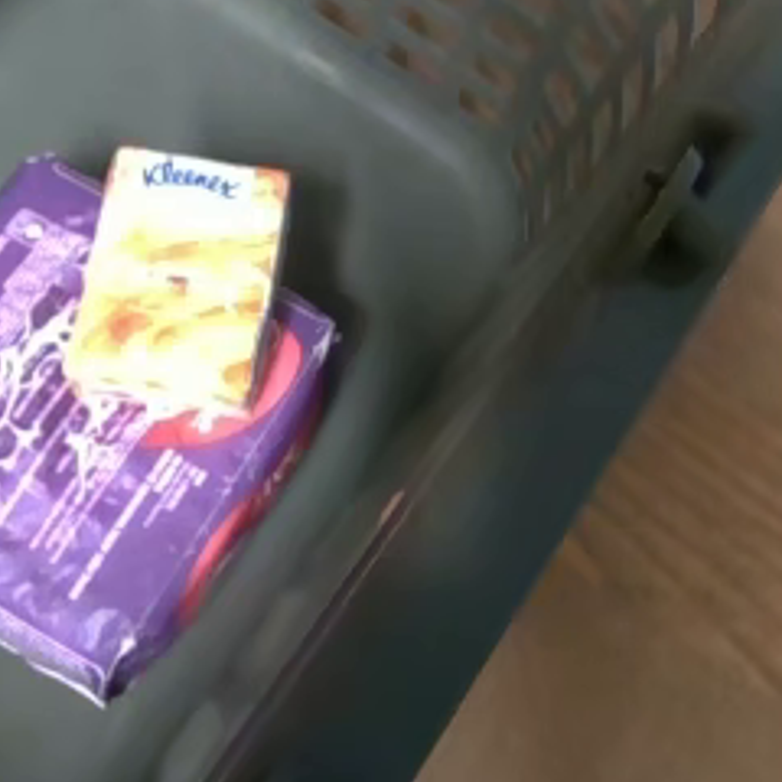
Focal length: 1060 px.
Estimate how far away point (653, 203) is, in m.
0.147
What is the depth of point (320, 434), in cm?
37.6
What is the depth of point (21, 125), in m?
0.409
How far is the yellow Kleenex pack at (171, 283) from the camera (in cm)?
30.9
